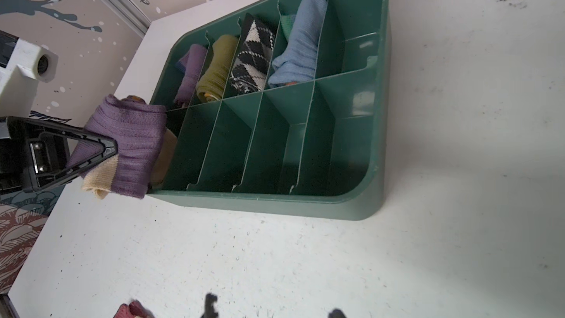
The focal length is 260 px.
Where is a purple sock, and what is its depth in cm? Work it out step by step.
Pixel: (197, 53)
Edge pixels: (178, 105), (196, 44)
Apparent size = √((196 − 178)² + (105 − 44)²) = 64 px
Actual size ≈ 8.6 cm
Distance = focal length × actual size / apparent size = 260 × 8.6 / 64 = 34.9 cm
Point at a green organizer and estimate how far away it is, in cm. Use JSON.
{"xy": [282, 150], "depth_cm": 31.3}
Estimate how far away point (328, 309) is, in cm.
23.0
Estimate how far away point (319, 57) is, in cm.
25.9
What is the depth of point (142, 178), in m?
0.28
